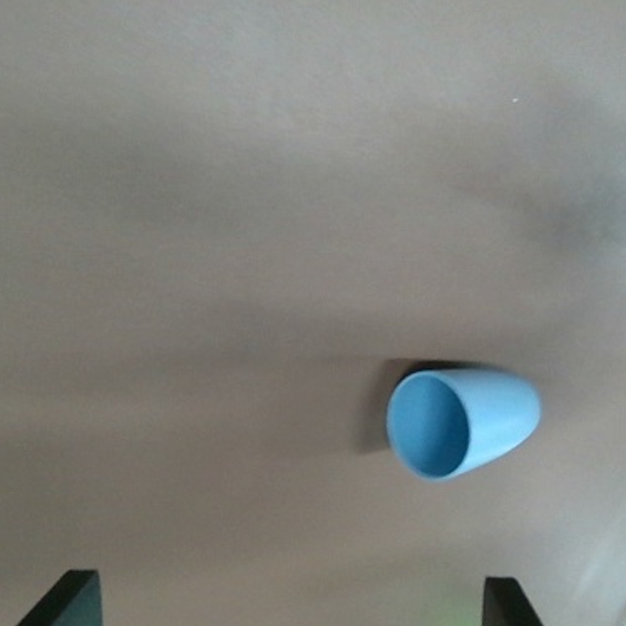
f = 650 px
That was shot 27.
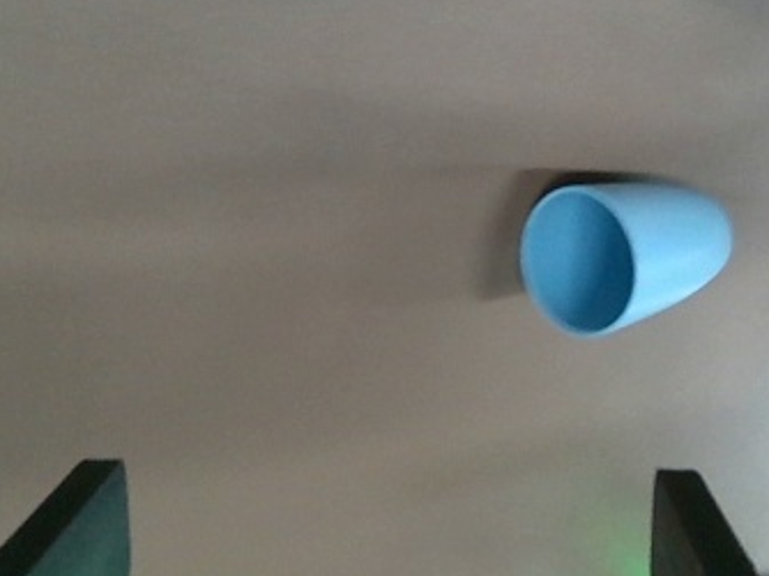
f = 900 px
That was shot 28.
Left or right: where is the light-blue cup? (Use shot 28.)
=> right
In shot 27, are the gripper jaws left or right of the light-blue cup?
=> left
